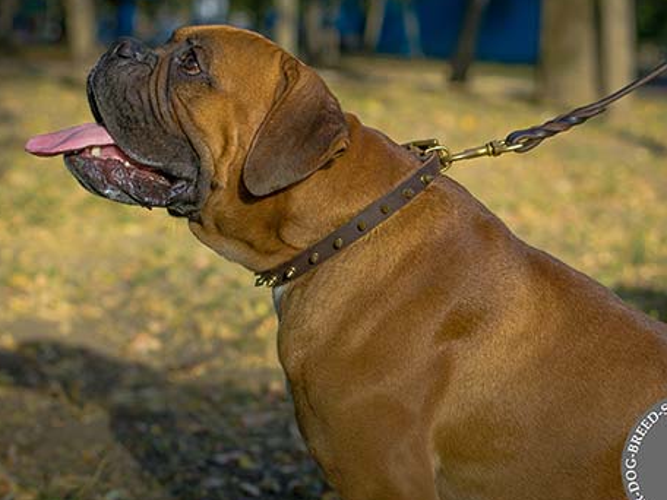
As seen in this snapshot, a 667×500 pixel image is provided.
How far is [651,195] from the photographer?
13095mm

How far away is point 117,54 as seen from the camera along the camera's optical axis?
152 inches

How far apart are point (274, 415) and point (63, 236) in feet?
15.6

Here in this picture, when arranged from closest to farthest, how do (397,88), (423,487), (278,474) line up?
(423,487) → (278,474) → (397,88)

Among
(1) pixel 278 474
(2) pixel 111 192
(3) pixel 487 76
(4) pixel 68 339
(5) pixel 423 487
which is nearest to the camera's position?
(5) pixel 423 487

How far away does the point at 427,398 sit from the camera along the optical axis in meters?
3.35

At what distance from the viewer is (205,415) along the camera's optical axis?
6.30 metres

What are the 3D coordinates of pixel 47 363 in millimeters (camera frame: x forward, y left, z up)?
(7094, 1778, -705)

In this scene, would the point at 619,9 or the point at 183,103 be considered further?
the point at 619,9

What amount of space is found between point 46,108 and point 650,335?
1530 centimetres

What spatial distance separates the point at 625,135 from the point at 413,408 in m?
15.5

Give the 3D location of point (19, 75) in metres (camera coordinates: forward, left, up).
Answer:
(22.76, 6.25, 3.48)

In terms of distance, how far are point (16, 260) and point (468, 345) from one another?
6792 millimetres

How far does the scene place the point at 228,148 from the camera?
143 inches

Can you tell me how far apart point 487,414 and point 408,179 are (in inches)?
30.7

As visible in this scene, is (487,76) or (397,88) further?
(487,76)

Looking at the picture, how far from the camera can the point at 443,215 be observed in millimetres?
3583

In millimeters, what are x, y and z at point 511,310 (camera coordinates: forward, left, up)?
(3465, -545, -186)

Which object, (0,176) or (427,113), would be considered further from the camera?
(427,113)

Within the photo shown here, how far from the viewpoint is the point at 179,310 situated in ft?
27.4

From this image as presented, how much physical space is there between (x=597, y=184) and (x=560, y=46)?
288 inches

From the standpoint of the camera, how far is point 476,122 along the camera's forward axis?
18.1 m

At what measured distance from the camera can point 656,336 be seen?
3465 mm
